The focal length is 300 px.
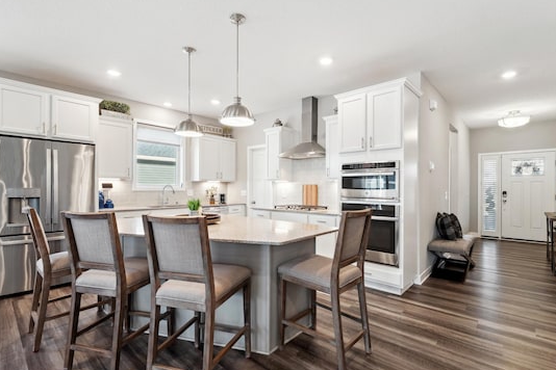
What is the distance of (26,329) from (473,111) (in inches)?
287

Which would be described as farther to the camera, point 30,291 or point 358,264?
point 30,291

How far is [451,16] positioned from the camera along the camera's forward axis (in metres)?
2.64

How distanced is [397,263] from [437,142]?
2278 mm

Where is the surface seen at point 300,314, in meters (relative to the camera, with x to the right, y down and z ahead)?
(0.18, 1.02, 2.35)

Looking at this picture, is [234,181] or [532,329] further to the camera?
[234,181]

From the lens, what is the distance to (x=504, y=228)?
7.03 meters

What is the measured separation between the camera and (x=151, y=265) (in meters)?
1.76

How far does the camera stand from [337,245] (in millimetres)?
1918

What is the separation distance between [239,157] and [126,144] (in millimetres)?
2330

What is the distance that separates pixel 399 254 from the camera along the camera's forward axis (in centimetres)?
345

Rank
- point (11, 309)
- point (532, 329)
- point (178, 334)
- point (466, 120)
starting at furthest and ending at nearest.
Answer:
point (466, 120) > point (11, 309) > point (532, 329) > point (178, 334)

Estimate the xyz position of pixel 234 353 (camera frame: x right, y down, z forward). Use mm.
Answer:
(-312, 1230, 2174)

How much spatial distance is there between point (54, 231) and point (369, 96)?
13.6ft

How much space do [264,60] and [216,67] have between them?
0.65 metres

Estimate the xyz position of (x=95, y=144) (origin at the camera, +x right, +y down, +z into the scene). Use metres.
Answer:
(-2.45, -0.54, 4.08)

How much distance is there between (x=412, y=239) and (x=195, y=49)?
3.39 metres

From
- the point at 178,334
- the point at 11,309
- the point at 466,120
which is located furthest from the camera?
the point at 466,120

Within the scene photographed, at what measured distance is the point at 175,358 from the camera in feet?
7.00

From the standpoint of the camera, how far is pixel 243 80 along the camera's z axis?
4.31 metres

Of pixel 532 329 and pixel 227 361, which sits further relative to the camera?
pixel 532 329

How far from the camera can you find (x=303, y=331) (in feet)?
6.67

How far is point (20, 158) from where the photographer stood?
3488 millimetres
